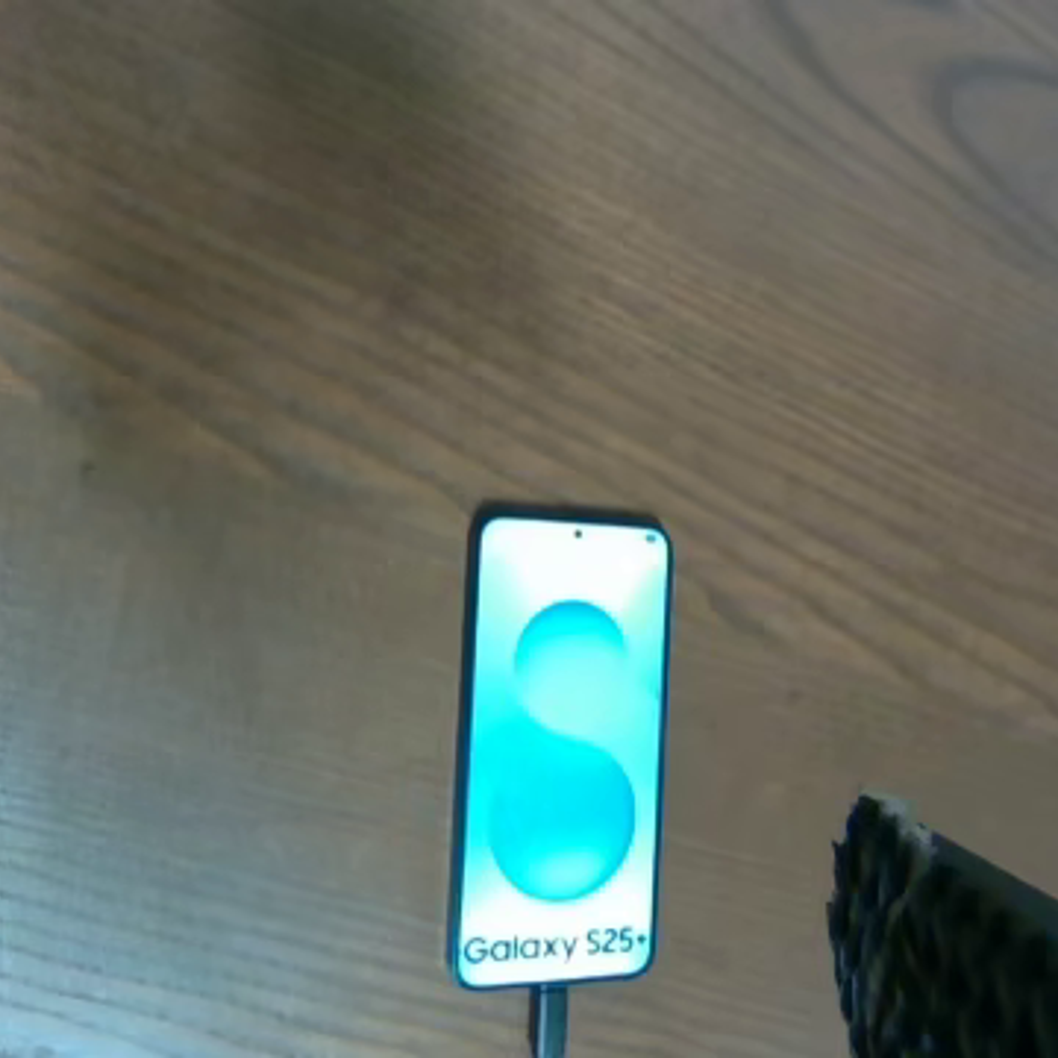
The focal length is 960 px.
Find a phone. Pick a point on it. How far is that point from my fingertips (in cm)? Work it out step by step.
Where the fingertips would meet: pixel (386, 868), depth ≈ 9.5 cm
Phone: pixel (568, 568), depth ≈ 32.4 cm
Forward = object depth - fingertip depth = 32.4 - 9.5 = 22.9 cm
Right of the fingertips ≈ 5.9 cm
Down from the fingertips ≈ -2.1 cm
Straight-line distance = sqrt(forward^2 + right^2 + down^2) = sqrt(22.9^2 + 5.9^2 + (-2.1)^2) = 23.7 cm
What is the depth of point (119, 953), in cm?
28.3
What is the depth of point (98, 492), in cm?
28.7
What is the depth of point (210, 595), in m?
0.296
